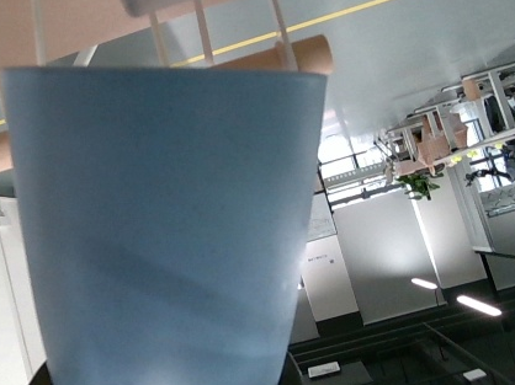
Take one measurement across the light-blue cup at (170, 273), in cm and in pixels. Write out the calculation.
Actual size ≈ 6.3 cm
Opposite edges: (31, 273), (300, 273)
Size in pixels = 300 - 31 = 269 px
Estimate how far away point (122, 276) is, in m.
0.098
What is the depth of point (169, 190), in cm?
9.1
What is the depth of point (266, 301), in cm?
10.9
